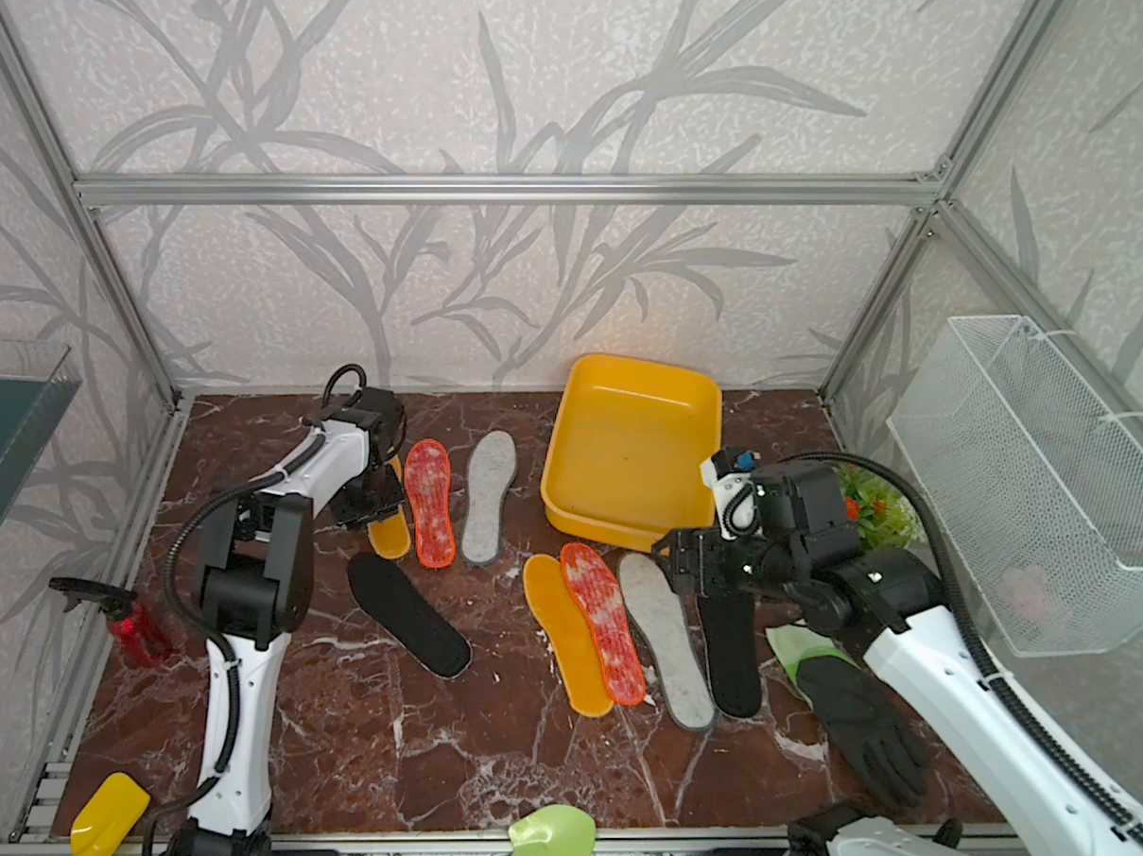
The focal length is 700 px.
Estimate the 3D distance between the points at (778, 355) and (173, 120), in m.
1.012
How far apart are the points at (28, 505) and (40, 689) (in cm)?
24.1
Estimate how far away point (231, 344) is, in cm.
118.7
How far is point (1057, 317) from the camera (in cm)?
79.7
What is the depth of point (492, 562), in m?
1.014
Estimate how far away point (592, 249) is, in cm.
105.8
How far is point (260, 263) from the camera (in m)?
1.074
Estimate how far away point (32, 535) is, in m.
0.904
